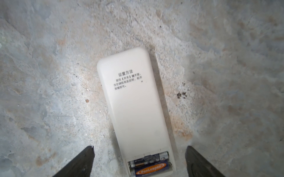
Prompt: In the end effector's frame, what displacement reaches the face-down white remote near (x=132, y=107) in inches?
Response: left: 0.1, then up: 1.3, then forward: 0.9

